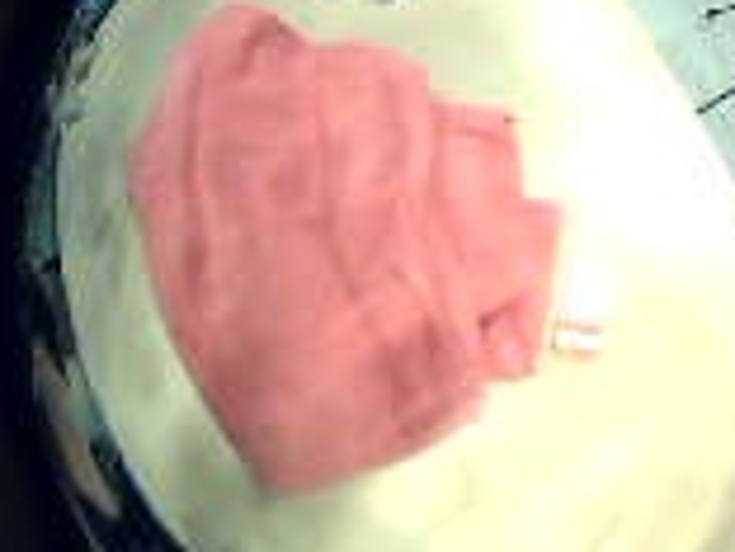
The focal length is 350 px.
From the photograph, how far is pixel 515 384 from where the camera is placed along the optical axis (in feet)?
0.911

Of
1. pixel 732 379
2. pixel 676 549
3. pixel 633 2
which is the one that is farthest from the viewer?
pixel 633 2

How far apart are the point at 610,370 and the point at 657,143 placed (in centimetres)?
22.6

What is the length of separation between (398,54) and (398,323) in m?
0.217

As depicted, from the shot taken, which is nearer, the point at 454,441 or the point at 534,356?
the point at 534,356

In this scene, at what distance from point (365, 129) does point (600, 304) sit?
0.745ft

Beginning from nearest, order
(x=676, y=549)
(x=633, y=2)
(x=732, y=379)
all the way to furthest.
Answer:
(x=732, y=379), (x=676, y=549), (x=633, y=2)

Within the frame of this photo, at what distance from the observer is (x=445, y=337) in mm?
220

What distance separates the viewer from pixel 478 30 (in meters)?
0.286

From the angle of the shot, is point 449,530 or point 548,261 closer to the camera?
point 548,261

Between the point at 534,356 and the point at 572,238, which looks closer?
the point at 534,356

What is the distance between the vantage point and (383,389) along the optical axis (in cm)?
23.4

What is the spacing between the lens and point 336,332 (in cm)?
24.3

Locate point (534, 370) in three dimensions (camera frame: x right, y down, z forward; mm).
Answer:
(108, 69, 235)

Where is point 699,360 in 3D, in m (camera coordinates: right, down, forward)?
(0.289, 0.096, 0.231)

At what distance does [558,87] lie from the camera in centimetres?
26.7

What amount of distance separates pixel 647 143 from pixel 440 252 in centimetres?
21.9

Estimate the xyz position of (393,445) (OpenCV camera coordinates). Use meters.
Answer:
(0.006, 0.107, 0.243)

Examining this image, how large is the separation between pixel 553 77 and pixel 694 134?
162 millimetres

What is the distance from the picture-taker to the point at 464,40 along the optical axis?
0.948 feet

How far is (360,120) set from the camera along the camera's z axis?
246 mm

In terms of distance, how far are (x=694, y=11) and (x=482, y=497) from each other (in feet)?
5.693

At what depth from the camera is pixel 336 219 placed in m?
0.239
